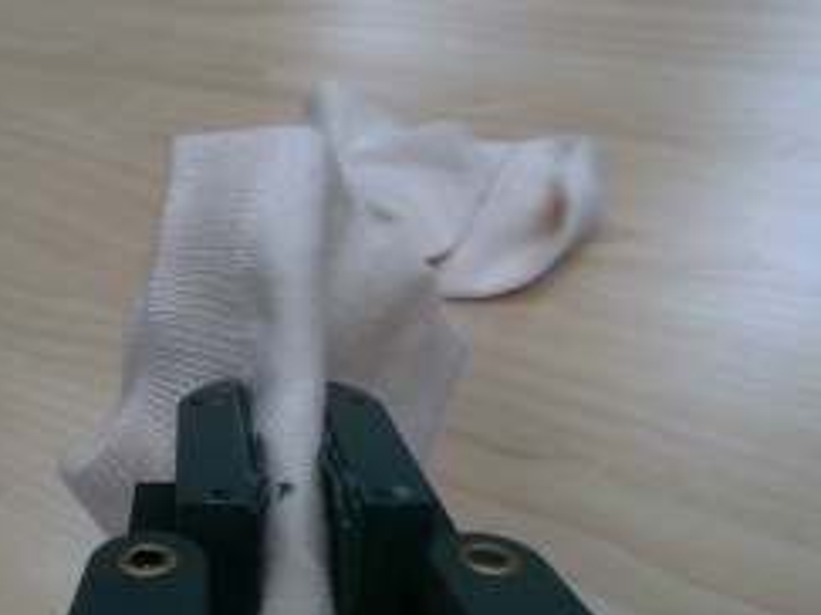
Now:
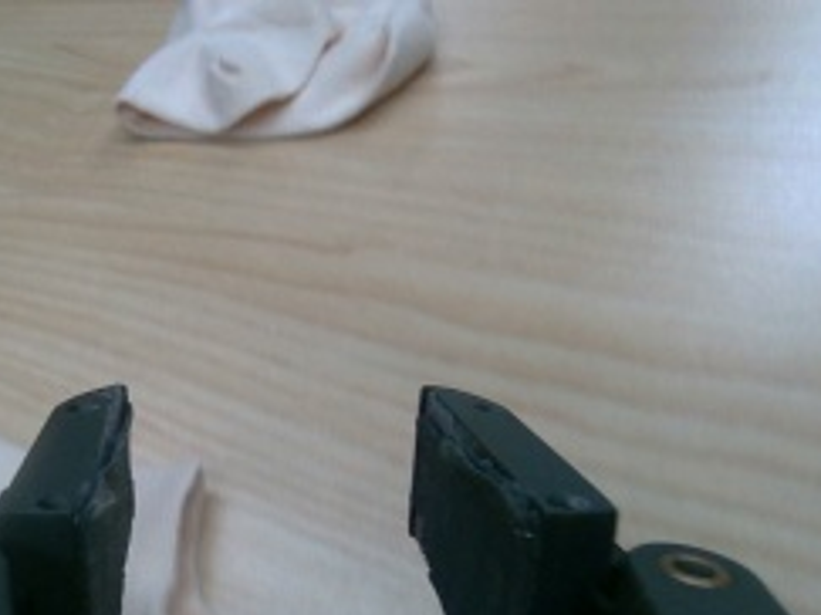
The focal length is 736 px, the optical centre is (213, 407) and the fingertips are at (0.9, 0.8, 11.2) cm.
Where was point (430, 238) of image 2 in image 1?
[631, 456]
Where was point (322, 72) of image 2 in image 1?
[479, 228]
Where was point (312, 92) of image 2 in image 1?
[468, 251]
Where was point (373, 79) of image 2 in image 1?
[546, 245]
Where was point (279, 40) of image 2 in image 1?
[426, 182]
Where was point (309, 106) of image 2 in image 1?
[464, 266]
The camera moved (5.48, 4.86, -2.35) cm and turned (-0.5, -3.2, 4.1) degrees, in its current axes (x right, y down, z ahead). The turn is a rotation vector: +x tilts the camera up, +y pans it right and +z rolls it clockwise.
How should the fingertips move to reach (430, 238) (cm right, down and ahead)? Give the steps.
Same point in image 1: (631, 456)
Lens distortion: small
With the camera's turn undone = (631, 456) rotated by (0.5, 3.2, -4.1) degrees = (689, 419)
Parallax in x = 689 − 430 = 259 px
Pixels from centre = 689 − 213 = 476 px
Depth = (focal length × move right − pixels from centre × move ahead) / parallax = (736 × 5.48 − 476 × (-2.35)) / 259 = (4033.28 − (-1118.6)) / 259 = 5151.88 / 259 = 19.9 cm
Right of the camera = (x − centre x) × depth / focal length = (430 − 213) × 19.9 / 736 = 5.9 cm
Down from the camera = (y − centre y) × depth / focal length = (238 − 407) × 19.9 / 736 = -4.6 cm
From the fingertips = (right, down, depth) − fingertips = (5.9, -4.6, 19.9) − (0.9, 0.8, 11.2) = (5.0, -5.4, 8.7) cm
Would closing now pinch that exact spot? no
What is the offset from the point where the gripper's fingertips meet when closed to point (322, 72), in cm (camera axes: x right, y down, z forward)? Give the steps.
Same point in image 1: (479, 228)
Lens distortion: small
With the camera's turn undone = (479, 228) rotated by (0.5, 3.2, -4.1) degrees = (513, 197)
Parallax in x = 513 − 322 = 191 px
Pixels from centre = 513 − 213 = 300 px
Depth = (focal length × move right − pixels from centre × move ahead) / parallax = (736 × 5.48 − 300 × (-2.35)) / 191 = (4033.28 − (-705)) / 191 = 4738.28 / 191 = 24.8 cm
Right of the camera = (x − centre x) × depth / focal length = (322 − 213) × 24.8 / 736 = 3.7 cm
Down from the camera = (y − centre y) × depth / focal length = (72 − 407) × 24.8 / 736 = -11.3 cm
From the fingertips = (right, down, depth) − fingertips = (3.7, -11.3, 24.8) − (0.9, 0.8, 11.2) = (2.8, -12.1, 13.6) cm
Would closing now pinch that exact spot? no
